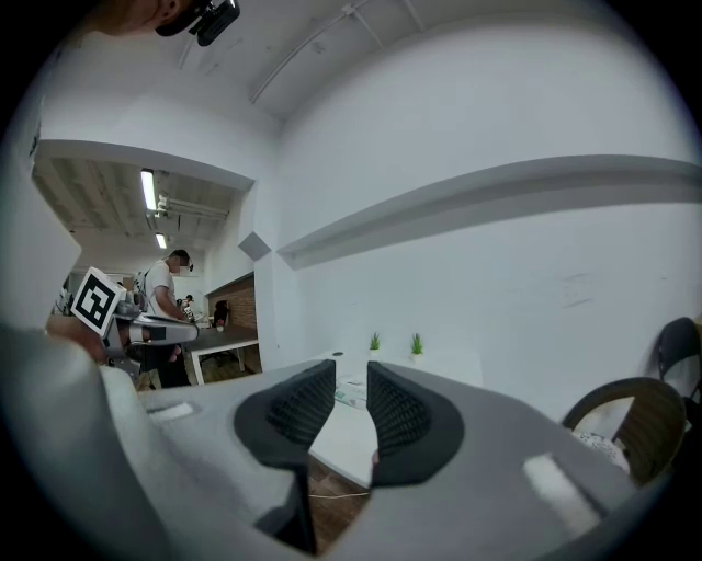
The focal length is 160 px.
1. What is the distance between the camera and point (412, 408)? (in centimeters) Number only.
6.3
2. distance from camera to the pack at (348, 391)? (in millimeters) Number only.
461
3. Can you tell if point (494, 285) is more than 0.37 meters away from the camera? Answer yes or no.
Yes.
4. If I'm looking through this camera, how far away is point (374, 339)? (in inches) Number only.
32.7
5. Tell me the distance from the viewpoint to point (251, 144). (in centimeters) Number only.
118.4
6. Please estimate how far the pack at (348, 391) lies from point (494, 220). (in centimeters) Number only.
86.2
